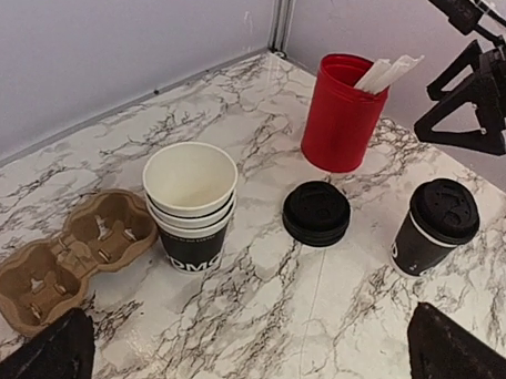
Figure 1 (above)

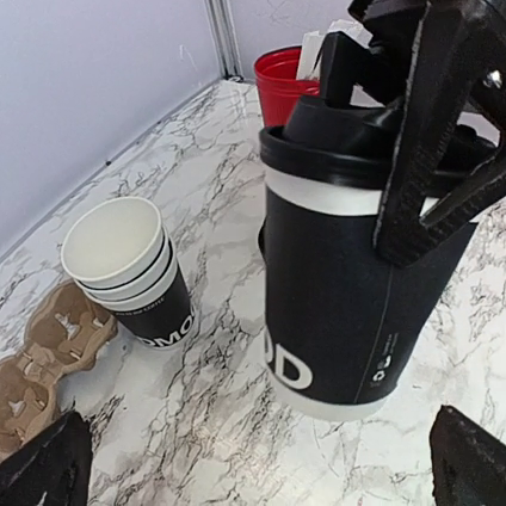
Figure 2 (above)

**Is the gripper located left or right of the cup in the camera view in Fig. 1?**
left

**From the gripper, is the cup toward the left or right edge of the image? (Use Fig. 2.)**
left

